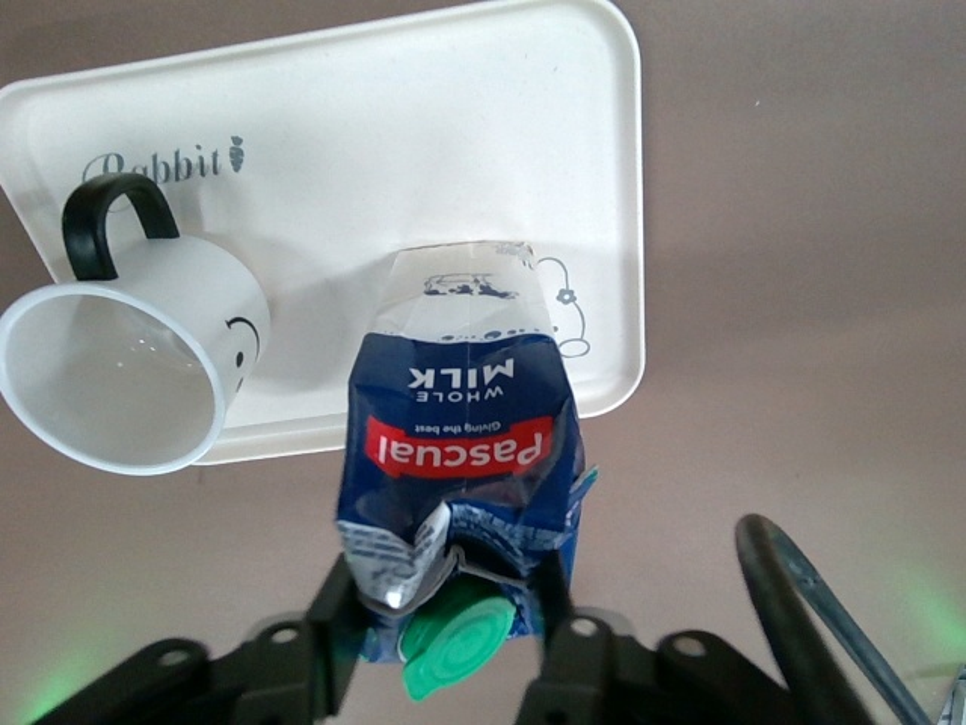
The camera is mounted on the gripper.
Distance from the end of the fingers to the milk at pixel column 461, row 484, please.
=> approx 4.5 cm
